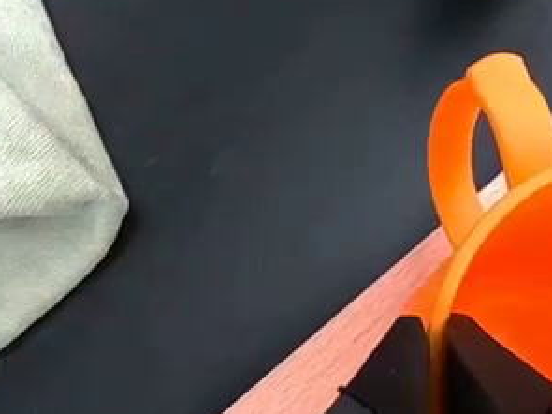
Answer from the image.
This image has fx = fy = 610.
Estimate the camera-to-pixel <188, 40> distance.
36.6 cm

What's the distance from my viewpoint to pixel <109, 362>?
32.5 cm

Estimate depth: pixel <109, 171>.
33.7 cm

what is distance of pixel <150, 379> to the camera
32.3 cm

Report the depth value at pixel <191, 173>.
34.7 cm

